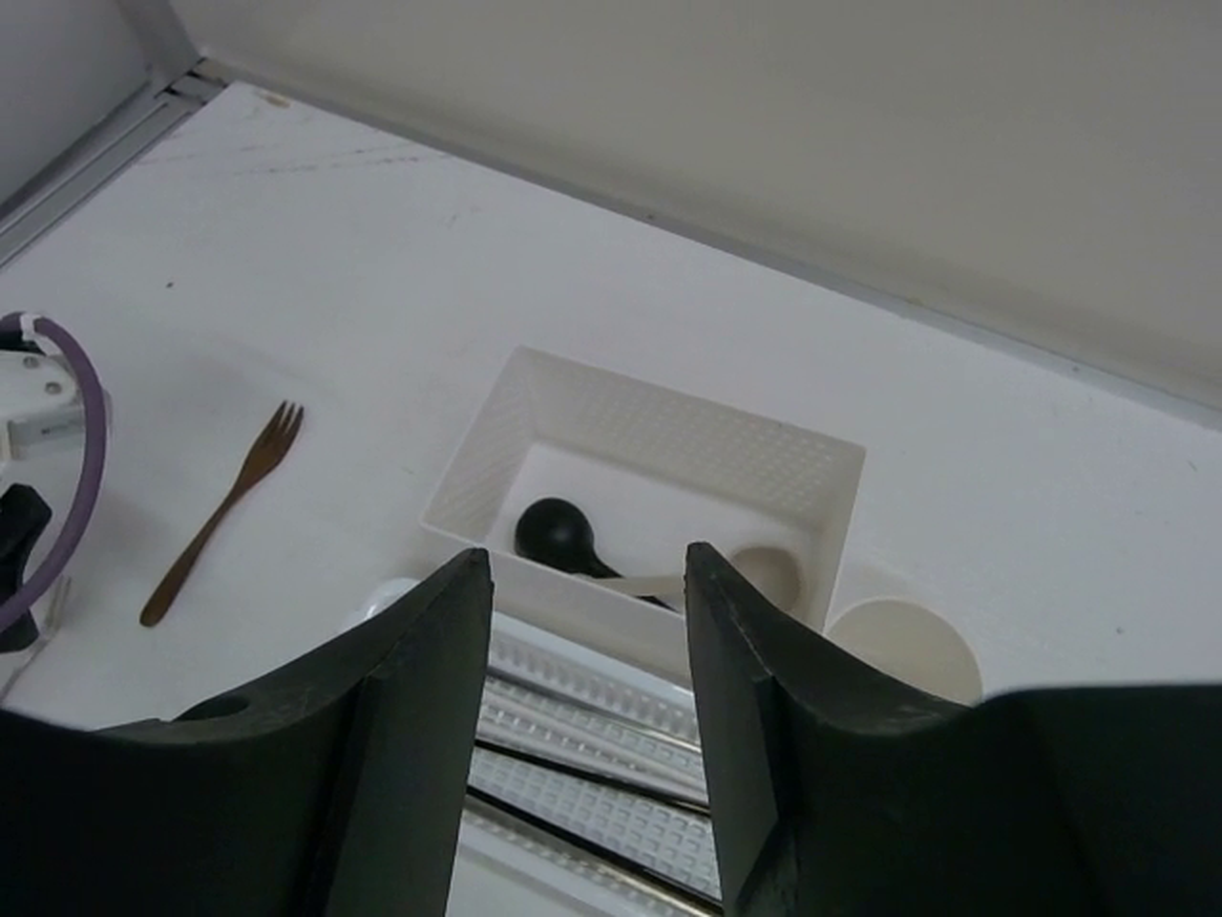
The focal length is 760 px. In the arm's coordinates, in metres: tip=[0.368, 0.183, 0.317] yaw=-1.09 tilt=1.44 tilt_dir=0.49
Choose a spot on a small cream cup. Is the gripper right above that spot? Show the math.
Small cream cup: pixel (902, 648)
Spot straight below the gripper: (616, 799)
Offset right in the image ≈ 0.145 m
Offset up in the image ≈ 0.062 m
Image right, in the arm's axes = (cos(yaw), sin(yaw)) = (cos(-1.09), sin(-1.09)) = (0.462, -0.887)
Image up, in the arm's axes = (-sin(yaw), cos(yaw)) = (0.887, 0.462)
Move = offset right × image right + offset up × image up = 0.145 × (0.462, -0.887) + 0.062 × (0.887, 0.462) = (0.122, -0.100) m
Target = tip + move = (0.368, 0.183) + (0.122, -0.100) = (0.490, 0.083) m
Length of the move = √(0.122² + (-0.100)²) = 0.158 m
Lined up (within 0.02 m)? 0.158 ≥ 0.02, so no
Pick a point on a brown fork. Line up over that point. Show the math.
Brown fork: pixel (220, 512)
Spot straight below the gripper: (616, 799)
Offset right in the image ≈ -0.253 m
Offset up in the image ≈ 0.170 m
Image right, in the arm's axes = (cos(yaw), sin(yaw)) = (cos(-1.09), sin(-1.09)) = (0.462, -0.887)
Image up, in the arm's axes = (-sin(yaw), cos(yaw)) = (0.887, 0.462)
Move = offset right × image right + offset up × image up = -0.253 × (0.462, -0.887) + 0.170 × (0.887, 0.462) = (0.034, 0.303) m
Target = tip + move = (0.368, 0.183) + (0.034, 0.303) = (0.402, 0.486) m
Length of the move = √(0.034² + 0.303²) = 0.305 m
Already lined up (within 0.02 m)? 0.305 ≥ 0.02, so no
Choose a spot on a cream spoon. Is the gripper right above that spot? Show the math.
Cream spoon: pixel (764, 570)
Spot straight below the gripper: (616, 799)
Offset right in the image ≈ 0.086 m
Offset up in the image ≈ 0.120 m
Image right, in the arm's axes = (cos(yaw), sin(yaw)) = (cos(-1.09), sin(-1.09)) = (0.462, -0.887)
Image up, in the arm's axes = (-sin(yaw), cos(yaw)) = (0.887, 0.462)
Move = offset right × image right + offset up × image up = 0.086 × (0.462, -0.887) + 0.120 × (0.887, 0.462) = (0.146, -0.021) m
Target = tip + move = (0.368, 0.183) + (0.146, -0.021) = (0.514, 0.162) m
Length of the move = √(0.146² + (-0.021)²) = 0.148 m
Lined up (within 0.02 m)? 0.148 ≥ 0.02, so no
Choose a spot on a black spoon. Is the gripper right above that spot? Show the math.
Black spoon: pixel (558, 537)
Spot straight below the gripper: (616, 799)
Offset right in the image ≈ -0.033 m
Offset up in the image ≈ 0.137 m
Image right, in the arm's axes = (cos(yaw), sin(yaw)) = (cos(-1.09), sin(-1.09)) = (0.462, -0.887)
Image up, in the arm's axes = (-sin(yaw), cos(yaw)) = (0.887, 0.462)
Move = offset right × image right + offset up × image up = -0.033 × (0.462, -0.887) + 0.137 × (0.887, 0.462) = (0.106, 0.093) m
Target = tip + move = (0.368, 0.183) + (0.106, 0.093) = (0.474, 0.276) m
Length of the move = √(0.106² + 0.093²) = 0.141 m
Lined up (within 0.02 m)? 0.141 ≥ 0.02, so no
